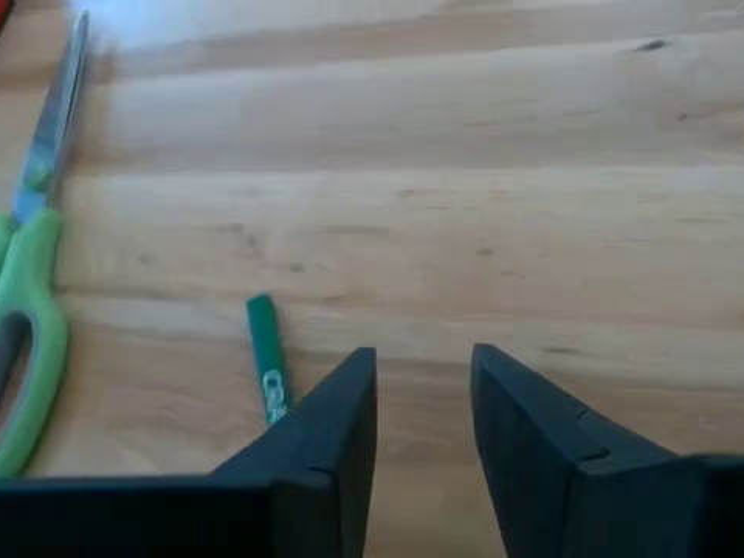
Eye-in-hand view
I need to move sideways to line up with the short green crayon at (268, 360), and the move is 4 centimetres left.
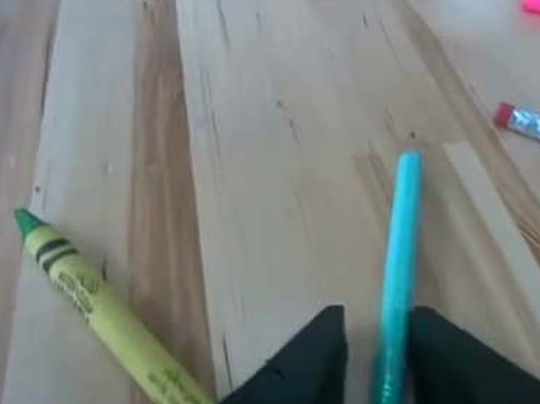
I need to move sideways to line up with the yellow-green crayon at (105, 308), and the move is 6 centimetres left.
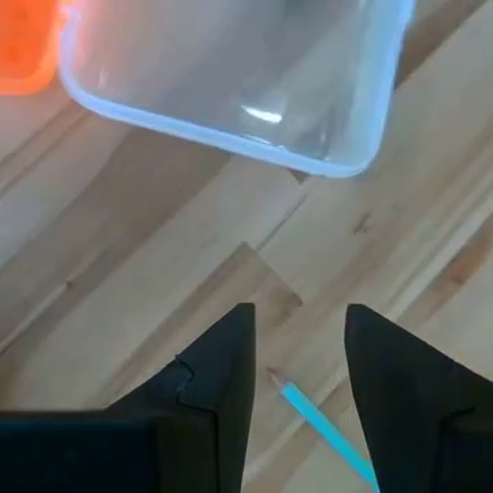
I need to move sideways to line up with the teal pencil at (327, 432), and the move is 2 centimetres right.
